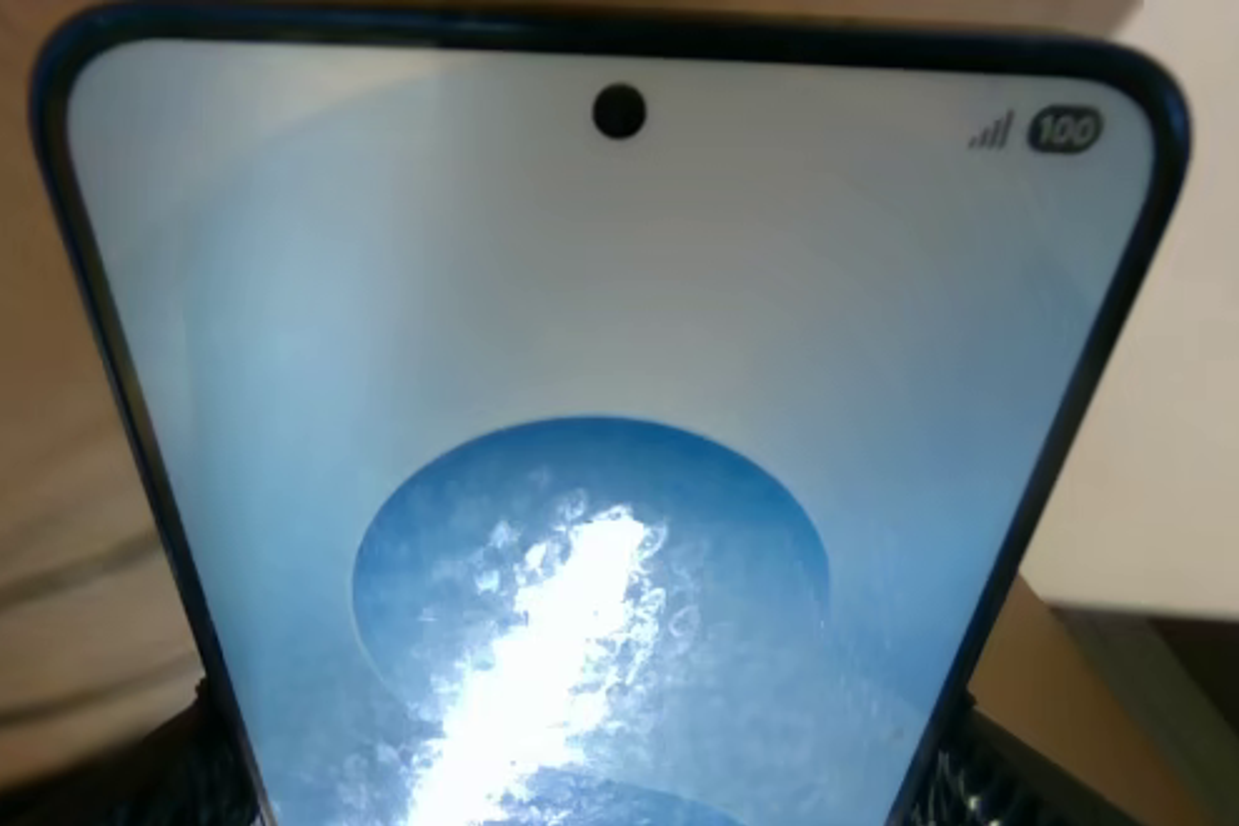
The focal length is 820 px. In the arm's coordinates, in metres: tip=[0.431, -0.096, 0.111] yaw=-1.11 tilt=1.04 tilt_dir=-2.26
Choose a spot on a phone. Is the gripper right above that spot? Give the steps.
Phone: pixel (609, 311)
Where the gripper would land: (581, 738)
Gap right in the image ≈ 0.023 m
Gap up in the image ≈ 0.038 m
Image right, in the arm's axes = (cos(yaw), sin(yaw)) = (cos(-1.11), sin(-1.11)) = (0.445, -0.896)
Image up, in the arm's axes = (-sin(yaw), cos(yaw)) = (0.896, 0.445)
Move = gap right * image right + gap up * image up = 0.023 * (0.445, -0.896) + 0.038 * (0.896, 0.445) = (0.044, -0.004) m
Goal = tip + move = (0.431, -0.096) + (0.044, -0.004) = (0.475, -0.100) m
Length of the move = sqrt(0.044^2 + (-0.004)^2) = 0.044 m
Lined up (within 0.02 m)? 0.044 >= 0.02, so no
